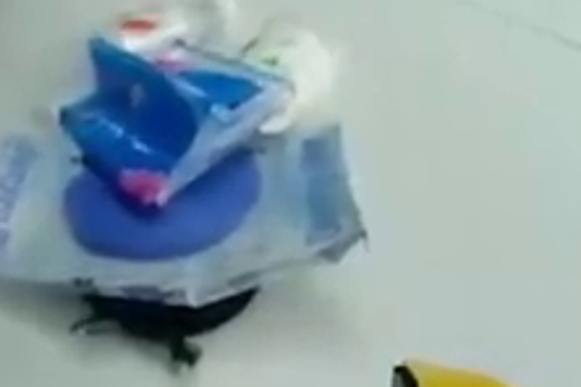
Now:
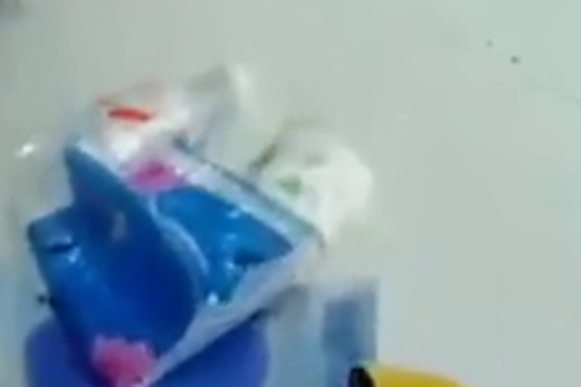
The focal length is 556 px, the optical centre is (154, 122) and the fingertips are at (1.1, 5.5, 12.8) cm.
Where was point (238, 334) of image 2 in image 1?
[235, 160]
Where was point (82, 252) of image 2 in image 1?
[108, 117]
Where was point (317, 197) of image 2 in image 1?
[291, 70]
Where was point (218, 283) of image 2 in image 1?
[218, 110]
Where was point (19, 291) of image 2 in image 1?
[57, 156]
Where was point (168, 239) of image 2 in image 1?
[178, 91]
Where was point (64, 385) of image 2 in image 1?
[98, 212]
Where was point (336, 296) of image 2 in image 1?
[310, 136]
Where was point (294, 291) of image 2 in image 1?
[277, 136]
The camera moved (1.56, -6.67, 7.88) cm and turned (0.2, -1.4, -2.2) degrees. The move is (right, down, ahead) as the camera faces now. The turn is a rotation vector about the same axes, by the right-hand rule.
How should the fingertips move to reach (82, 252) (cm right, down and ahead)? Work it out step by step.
Same point in image 1: (108, 117)
Lens distortion: small
Without the rotation = (108, 117) rotated by (-0.2, 1.4, 2.2) degrees = (122, 117)
Disparity in y = 117 - 252 = -135 px
Pixels from centre = 117 - 122 = -5 px
Depth = (focal length · move down - pixels from centre · move ahead) / disparity = (556 · (-6.67) - (-5) · 7.88) / (-135) = (-3708.52 - (-39.4)) / (-135) = -3669.12 / (-135) = 27.2 cm
Right of the camera ≈ -3.6 cm
Down from the camera ≈ 6.6 cm
From the fingertips = (right, down, depth) - fingertips = (-3.6, 6.6, 27.2) - (1.1, 5.5, 12.8) = (-4.7, 1.1, 14.4) cm
Between the fingers? no
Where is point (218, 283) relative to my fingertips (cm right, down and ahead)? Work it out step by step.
Same point in image 1: (218, 110)
Lens distortion: small
Without the rotation = (218, 110) rotated by (-0.2, 1.4, 2.2) degrees = (232, 115)
Disparity in y = 115 - 283 = -168 px
Pixels from centre = 115 - 122 = -7 px
Depth = (focal length · move down - pixels from centre · move ahead) / disparity = (556 · (-6.67) - (-7) · 7.88) / (-168) = (-3708.52 - (-55.16)) / (-168) = -3653.36 / (-168) = 21.7 cm
Right of the camera ≈ 2.6 cm
Down from the camera ≈ 6.6 cm
From the fingertips = (right, down, depth) - fingertips = (2.6, 6.6, 21.7) - (1.1, 5.5, 12.8) = (1.5, 1.1, 8.9) cm
Between the fingers? no
